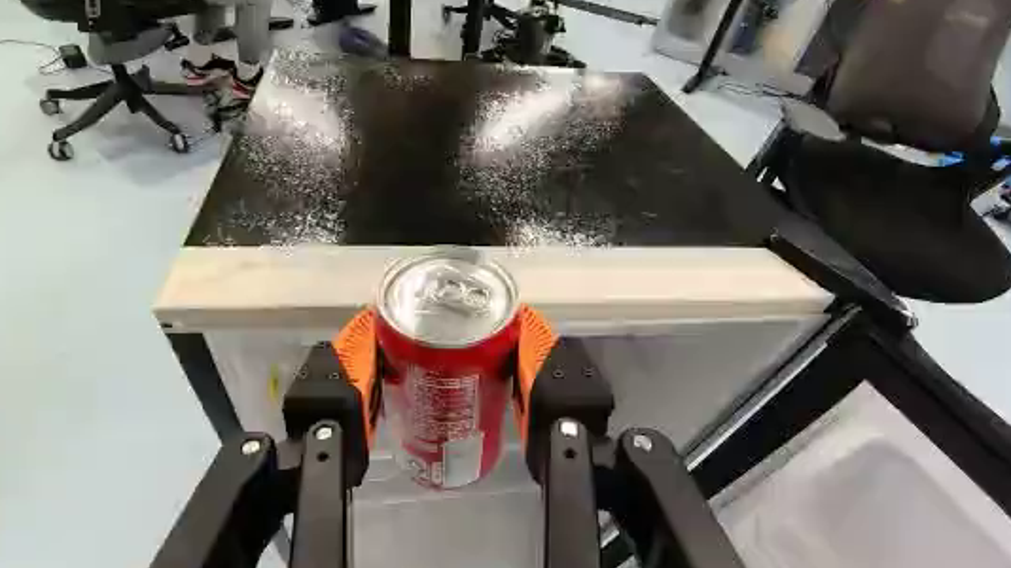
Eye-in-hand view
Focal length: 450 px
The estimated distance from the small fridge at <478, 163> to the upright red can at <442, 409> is 25 cm.
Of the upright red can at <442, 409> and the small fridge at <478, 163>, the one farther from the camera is the small fridge.
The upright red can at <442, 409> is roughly 5 cm across.
